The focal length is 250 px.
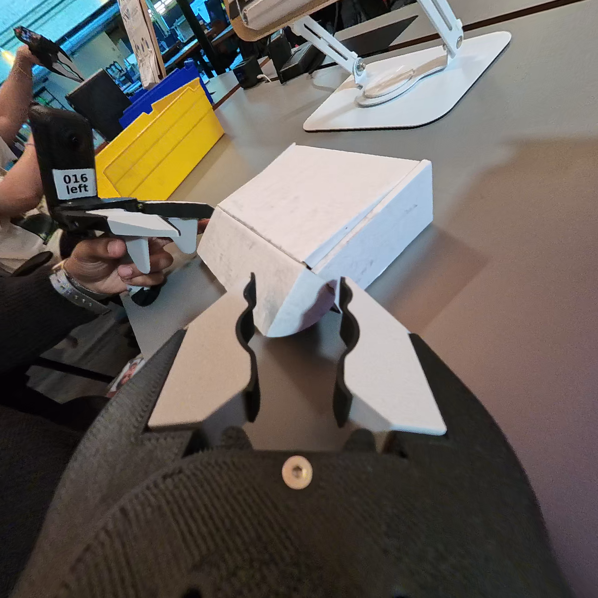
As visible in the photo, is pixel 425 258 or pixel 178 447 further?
pixel 425 258

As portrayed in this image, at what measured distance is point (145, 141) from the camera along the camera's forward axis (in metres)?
0.454

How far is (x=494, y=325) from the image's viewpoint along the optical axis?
14.3cm

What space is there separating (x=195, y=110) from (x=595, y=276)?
0.649 meters

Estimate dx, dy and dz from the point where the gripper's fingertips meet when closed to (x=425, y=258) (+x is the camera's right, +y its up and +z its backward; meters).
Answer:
(0.094, 0.016, -0.033)

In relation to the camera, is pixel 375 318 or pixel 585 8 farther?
pixel 585 8

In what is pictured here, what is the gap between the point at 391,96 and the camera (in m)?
0.317

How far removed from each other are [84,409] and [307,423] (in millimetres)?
328

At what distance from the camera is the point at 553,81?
8.70 inches

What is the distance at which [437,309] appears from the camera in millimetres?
162

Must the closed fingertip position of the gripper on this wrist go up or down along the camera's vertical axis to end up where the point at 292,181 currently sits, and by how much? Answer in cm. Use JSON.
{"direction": "up", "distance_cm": 8.4}

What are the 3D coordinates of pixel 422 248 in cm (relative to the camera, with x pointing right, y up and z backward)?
(9.4, 3.8, -19.1)

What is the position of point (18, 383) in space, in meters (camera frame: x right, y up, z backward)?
(-0.402, -0.121, -0.360)

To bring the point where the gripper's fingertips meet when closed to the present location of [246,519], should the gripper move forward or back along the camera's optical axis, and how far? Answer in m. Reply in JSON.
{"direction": "back", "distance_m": 0.109}

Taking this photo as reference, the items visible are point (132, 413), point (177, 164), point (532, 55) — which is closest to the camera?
point (132, 413)

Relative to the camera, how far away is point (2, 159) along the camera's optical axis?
2.740ft

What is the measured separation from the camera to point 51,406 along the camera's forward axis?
0.377 metres

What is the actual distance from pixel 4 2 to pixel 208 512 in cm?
728.3

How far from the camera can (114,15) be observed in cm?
445.7

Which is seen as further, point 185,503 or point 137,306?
point 137,306

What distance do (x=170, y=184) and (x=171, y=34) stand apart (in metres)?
6.001

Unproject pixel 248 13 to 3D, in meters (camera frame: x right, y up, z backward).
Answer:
(-0.056, 0.316, -0.278)

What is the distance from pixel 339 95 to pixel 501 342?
437mm

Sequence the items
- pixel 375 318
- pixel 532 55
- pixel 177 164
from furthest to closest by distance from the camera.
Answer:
pixel 177 164, pixel 532 55, pixel 375 318

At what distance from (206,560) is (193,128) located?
654 millimetres

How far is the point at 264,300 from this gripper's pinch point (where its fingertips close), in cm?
3.1

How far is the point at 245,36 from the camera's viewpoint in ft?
1.057
